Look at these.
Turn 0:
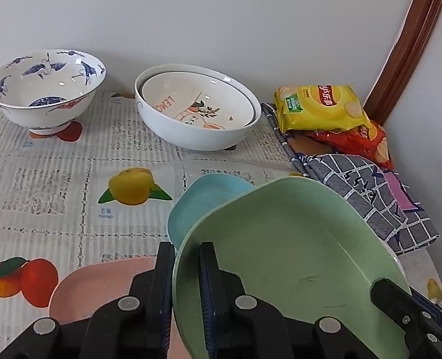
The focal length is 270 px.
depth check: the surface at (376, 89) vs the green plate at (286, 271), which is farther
surface at (376, 89)
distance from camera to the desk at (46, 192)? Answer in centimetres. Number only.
27.9
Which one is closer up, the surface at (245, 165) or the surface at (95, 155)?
surface at (95, 155)
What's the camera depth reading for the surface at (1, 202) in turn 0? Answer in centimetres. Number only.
24.6
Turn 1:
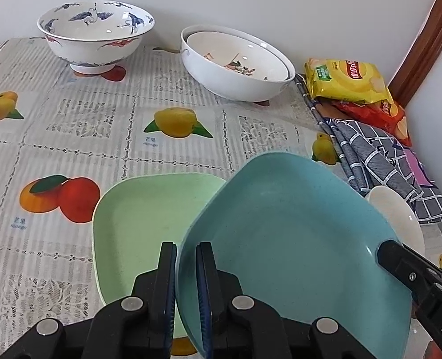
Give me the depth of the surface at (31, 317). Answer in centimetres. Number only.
15.9
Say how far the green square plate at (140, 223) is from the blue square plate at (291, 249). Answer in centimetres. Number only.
14.5
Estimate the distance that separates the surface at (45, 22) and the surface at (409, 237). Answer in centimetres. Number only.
61.2
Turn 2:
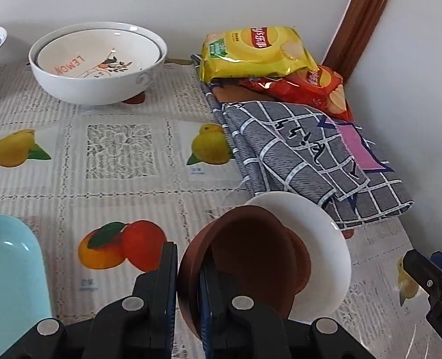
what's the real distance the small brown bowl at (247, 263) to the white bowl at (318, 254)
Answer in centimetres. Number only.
15.1
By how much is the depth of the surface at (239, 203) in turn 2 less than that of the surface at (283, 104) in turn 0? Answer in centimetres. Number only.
18.5
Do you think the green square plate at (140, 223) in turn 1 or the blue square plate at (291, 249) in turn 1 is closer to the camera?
blue square plate
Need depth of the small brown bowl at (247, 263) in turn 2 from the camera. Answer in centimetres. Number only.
12.9
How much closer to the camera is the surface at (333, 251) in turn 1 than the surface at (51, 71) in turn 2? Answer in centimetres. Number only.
15.8
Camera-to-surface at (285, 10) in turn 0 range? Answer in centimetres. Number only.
45.0
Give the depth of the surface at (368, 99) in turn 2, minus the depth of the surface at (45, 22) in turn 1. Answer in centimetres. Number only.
26.2
